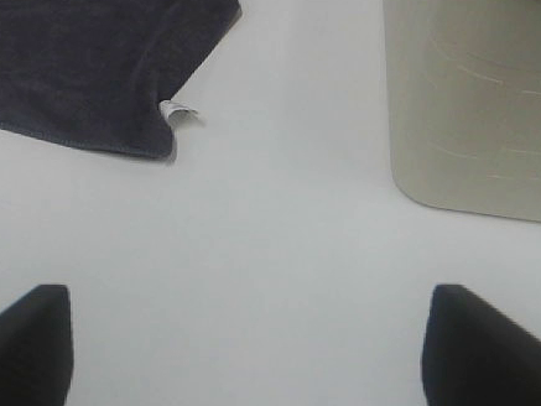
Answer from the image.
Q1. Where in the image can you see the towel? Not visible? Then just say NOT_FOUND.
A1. x=38, y=15

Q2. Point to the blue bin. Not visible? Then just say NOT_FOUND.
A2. NOT_FOUND

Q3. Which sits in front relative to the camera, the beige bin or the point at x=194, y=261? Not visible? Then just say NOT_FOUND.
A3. the beige bin

